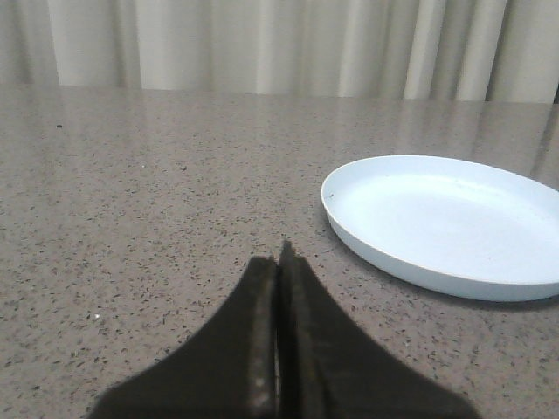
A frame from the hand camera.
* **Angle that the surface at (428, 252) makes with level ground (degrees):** 1
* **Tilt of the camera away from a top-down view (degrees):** 62
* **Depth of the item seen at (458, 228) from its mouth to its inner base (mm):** 19
